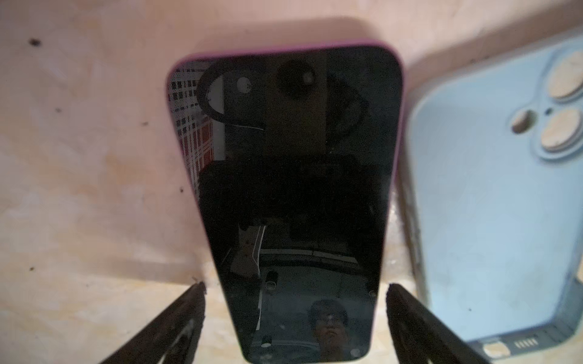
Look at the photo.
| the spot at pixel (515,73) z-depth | 64 mm |
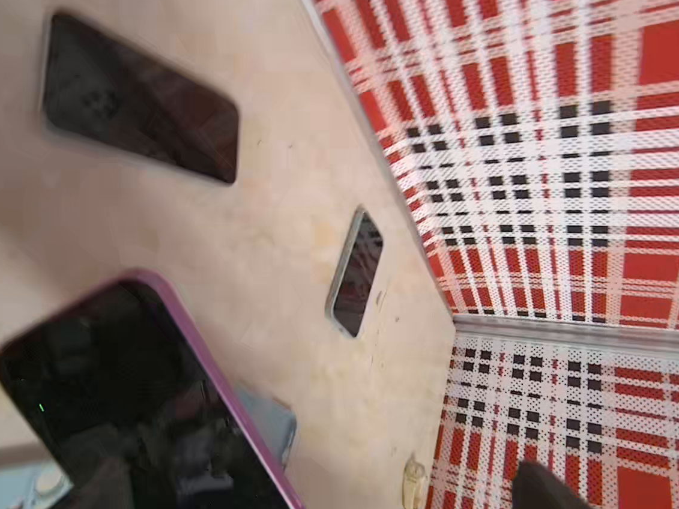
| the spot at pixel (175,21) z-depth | 300 mm |
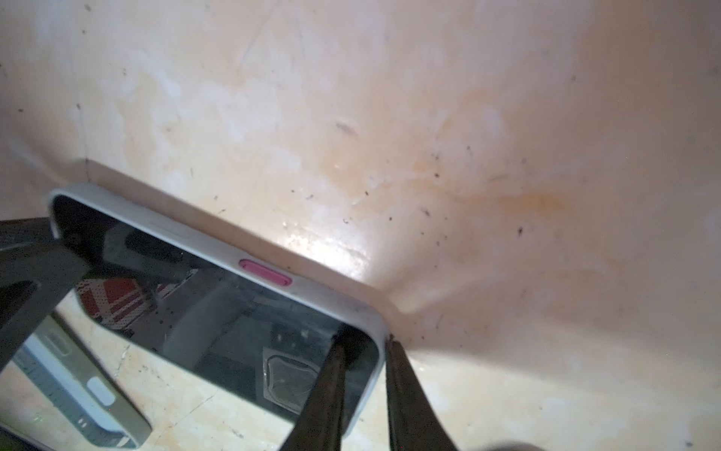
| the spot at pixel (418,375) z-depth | 103 mm |
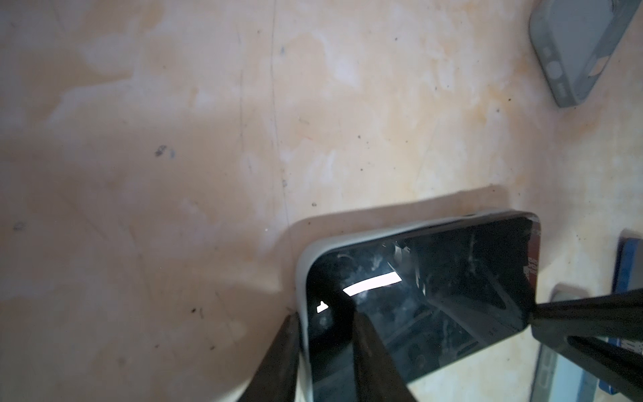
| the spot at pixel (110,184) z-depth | 72 mm |
